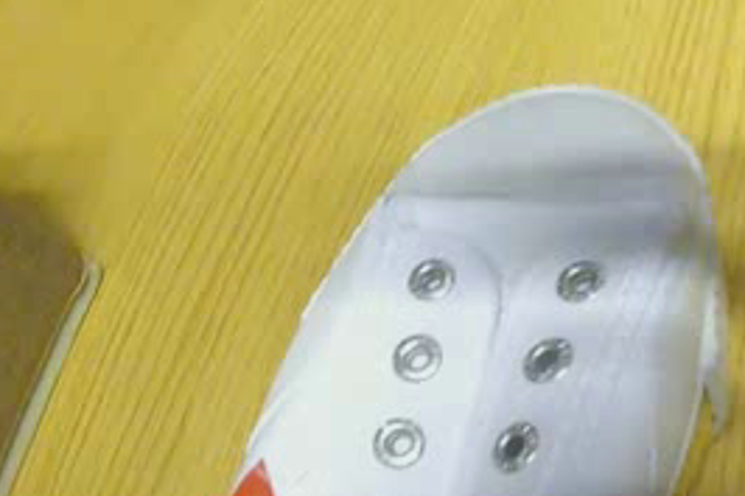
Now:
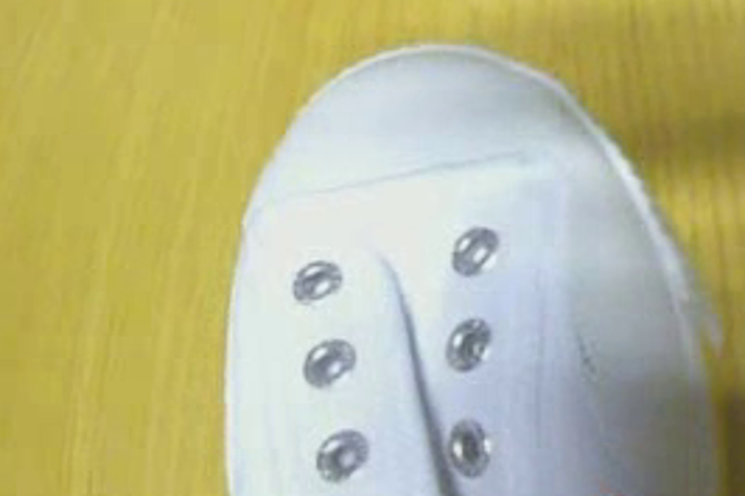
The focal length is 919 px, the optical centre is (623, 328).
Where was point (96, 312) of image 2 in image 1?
out of view
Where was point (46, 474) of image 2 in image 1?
out of view
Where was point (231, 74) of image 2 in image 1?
out of view
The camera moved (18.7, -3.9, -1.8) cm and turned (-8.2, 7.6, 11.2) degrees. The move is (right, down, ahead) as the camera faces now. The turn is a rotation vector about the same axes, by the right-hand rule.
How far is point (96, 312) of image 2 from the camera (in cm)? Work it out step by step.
In image 1: out of view, so can't triangulate
Depth ≈ 21.9 cm
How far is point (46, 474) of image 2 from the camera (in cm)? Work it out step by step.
In image 1: out of view, so can't triangulate
Depth ≈ 20.4 cm
